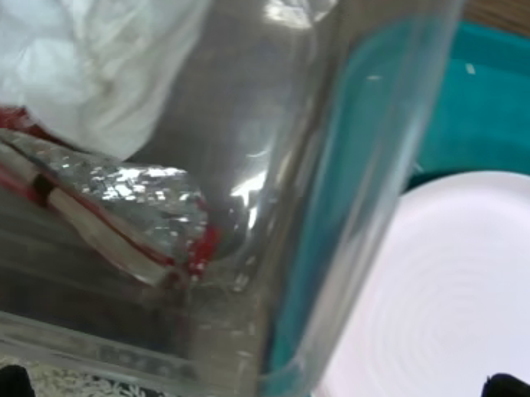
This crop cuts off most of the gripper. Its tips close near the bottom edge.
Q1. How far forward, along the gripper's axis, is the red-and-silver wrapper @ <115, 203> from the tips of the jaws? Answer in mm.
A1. About 126 mm.

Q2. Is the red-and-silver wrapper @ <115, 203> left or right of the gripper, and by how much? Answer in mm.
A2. Left: 65 mm.

